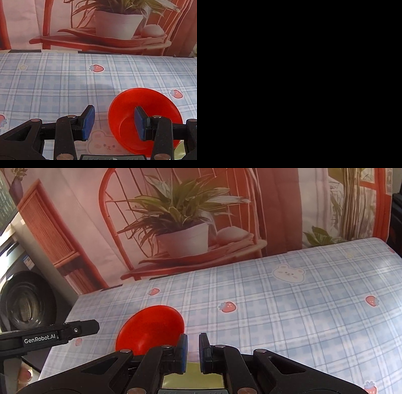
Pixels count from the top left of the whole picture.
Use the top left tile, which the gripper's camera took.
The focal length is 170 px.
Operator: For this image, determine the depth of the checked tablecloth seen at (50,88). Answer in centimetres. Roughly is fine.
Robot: Approximately 31 centimetres.
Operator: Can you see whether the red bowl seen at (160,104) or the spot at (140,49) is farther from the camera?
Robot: Looks like the spot at (140,49).
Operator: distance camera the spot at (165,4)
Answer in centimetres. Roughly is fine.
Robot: Approximately 41 centimetres.
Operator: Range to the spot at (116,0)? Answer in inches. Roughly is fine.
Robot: 15 inches from the camera.
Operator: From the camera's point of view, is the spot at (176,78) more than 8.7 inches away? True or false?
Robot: true
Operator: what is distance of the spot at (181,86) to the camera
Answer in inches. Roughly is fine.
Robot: 14 inches, roughly.
